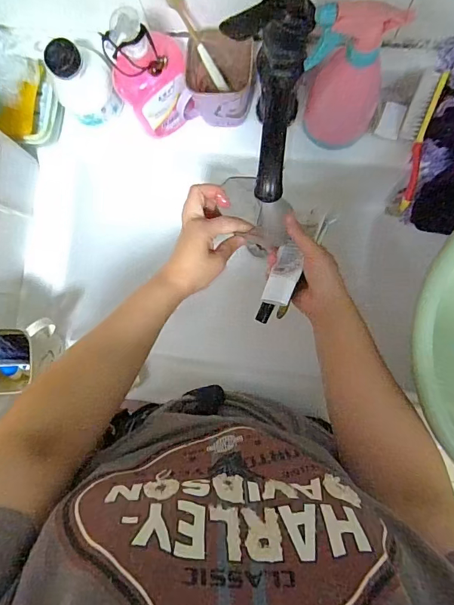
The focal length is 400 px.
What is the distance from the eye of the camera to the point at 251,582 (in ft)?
0.693

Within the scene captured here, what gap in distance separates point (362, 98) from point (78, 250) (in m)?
0.423

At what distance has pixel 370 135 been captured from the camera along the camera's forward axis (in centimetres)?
52.7

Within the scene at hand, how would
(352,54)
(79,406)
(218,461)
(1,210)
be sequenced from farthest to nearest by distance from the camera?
(1,210) → (352,54) → (79,406) → (218,461)

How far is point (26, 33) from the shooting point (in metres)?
0.526

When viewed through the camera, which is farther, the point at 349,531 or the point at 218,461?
the point at 218,461

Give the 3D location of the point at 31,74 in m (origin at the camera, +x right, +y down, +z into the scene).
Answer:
(-0.260, -0.301, 0.522)

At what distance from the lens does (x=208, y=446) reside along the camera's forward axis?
1.151ft

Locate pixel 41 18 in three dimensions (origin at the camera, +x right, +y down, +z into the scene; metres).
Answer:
(-0.245, -0.374, 0.520)

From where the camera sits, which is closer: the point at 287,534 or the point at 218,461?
the point at 287,534

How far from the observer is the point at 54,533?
0.737ft

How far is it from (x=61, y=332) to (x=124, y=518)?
1.326ft

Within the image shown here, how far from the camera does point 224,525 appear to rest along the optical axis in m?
0.238

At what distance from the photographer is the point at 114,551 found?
20.2 cm

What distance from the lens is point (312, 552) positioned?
22.5cm

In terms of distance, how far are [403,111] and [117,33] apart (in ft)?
1.134

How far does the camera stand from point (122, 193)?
61.1cm

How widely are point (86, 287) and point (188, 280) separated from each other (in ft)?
0.782

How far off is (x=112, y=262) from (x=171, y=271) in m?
0.220

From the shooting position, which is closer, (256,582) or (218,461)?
(256,582)

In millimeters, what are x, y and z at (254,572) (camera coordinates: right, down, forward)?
(15, 148, 216)

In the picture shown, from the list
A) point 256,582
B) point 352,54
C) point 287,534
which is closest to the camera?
point 256,582

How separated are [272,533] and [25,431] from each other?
22.4 centimetres
